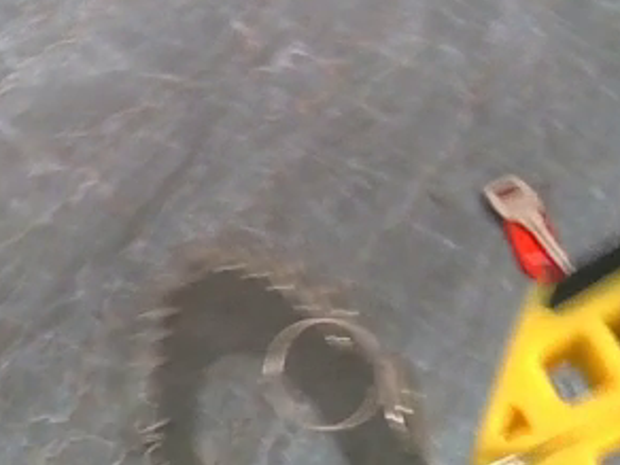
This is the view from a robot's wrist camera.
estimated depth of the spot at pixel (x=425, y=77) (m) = 0.436
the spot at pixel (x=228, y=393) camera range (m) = 0.307
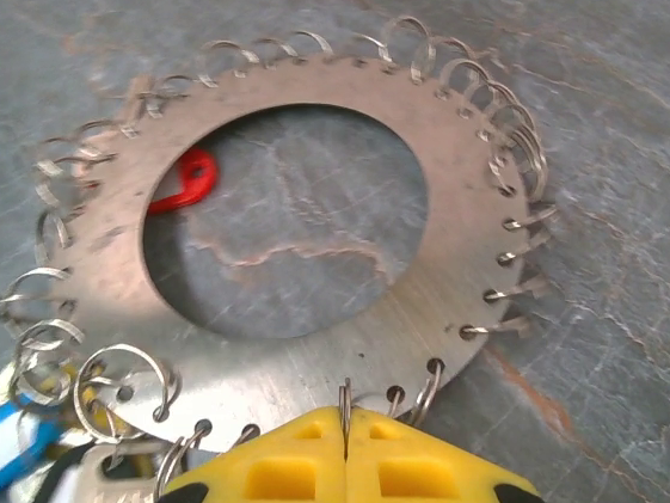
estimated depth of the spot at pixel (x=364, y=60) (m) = 0.169
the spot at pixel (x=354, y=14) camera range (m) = 0.194
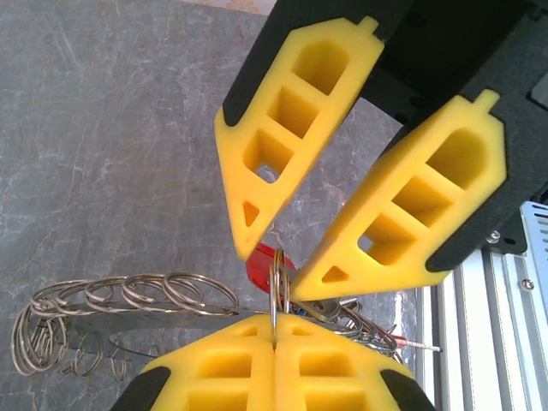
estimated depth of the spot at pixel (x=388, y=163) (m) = 0.086
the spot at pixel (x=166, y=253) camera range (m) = 0.310
